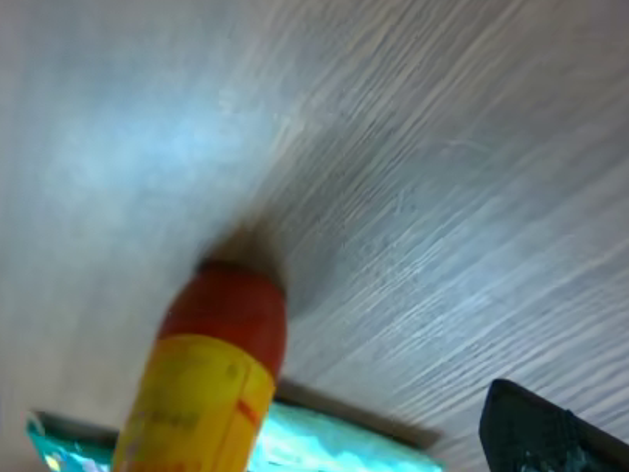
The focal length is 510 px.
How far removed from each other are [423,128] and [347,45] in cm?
4.1

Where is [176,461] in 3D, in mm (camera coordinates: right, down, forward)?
(-51, 84, 183)

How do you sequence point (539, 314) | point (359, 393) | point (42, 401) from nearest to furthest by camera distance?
point (539, 314), point (359, 393), point (42, 401)

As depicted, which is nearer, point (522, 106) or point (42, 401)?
point (522, 106)

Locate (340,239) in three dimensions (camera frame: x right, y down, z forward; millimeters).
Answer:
(11, 2, 228)

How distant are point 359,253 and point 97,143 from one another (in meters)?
0.13

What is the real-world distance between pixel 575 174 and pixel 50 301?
284mm

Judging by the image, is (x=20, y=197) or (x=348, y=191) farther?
(x=20, y=197)

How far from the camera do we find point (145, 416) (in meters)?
0.19

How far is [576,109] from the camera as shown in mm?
176

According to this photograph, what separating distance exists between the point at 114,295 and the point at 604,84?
25.0 cm

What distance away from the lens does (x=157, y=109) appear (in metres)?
0.20

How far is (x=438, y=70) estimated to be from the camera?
17.3 centimetres

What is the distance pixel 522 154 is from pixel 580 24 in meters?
0.05

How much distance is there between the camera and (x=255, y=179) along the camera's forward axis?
8.37 inches

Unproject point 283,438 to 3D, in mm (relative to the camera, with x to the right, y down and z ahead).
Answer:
(-19, 120, 303)

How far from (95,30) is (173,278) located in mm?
133

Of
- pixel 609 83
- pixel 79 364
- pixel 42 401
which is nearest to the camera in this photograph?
pixel 609 83

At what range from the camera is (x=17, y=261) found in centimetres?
27.6

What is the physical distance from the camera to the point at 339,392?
1.007 feet

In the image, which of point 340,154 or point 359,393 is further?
point 359,393

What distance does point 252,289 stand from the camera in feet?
0.79

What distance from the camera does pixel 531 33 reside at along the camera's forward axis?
162 millimetres
